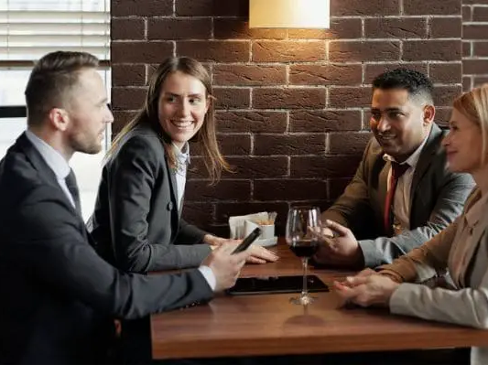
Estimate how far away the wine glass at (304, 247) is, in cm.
231.2
